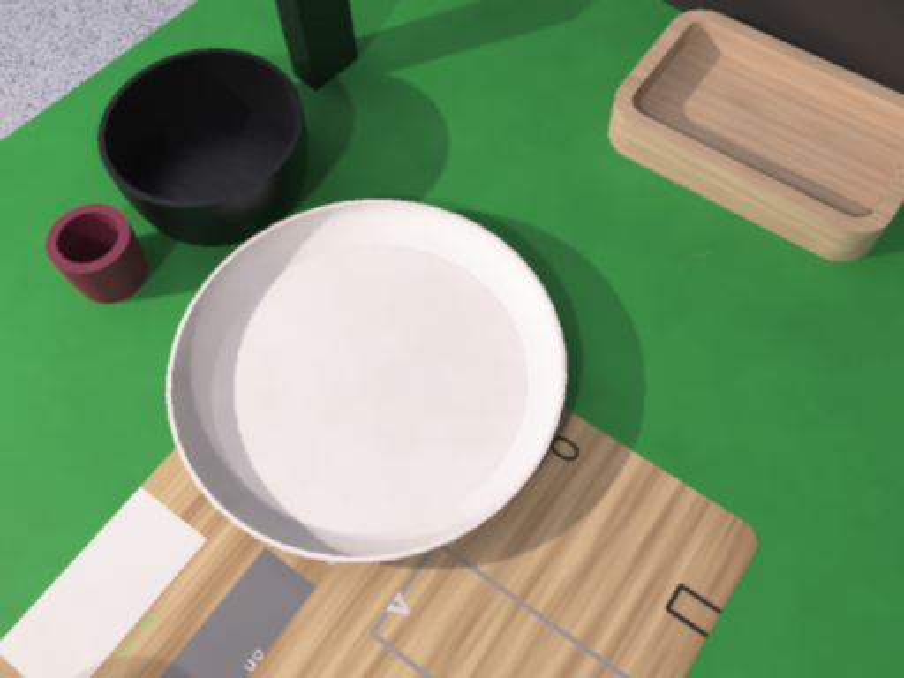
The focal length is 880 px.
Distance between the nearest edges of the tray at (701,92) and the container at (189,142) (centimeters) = 13.7
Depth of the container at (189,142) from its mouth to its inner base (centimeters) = 3.2
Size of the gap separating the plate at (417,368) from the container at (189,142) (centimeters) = 0.8
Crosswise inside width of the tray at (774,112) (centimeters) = 6.7
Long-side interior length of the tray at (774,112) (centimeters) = 11.3
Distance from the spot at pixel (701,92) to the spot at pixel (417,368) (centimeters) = 19.1
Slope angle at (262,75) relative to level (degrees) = 87
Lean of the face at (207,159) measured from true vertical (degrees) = 90
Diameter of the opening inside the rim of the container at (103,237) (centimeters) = 2.5
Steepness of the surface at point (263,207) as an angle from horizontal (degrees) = 84
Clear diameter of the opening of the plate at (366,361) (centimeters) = 15.0
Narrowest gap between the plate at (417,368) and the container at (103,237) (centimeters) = 3.3
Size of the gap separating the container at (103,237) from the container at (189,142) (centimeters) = 0.6
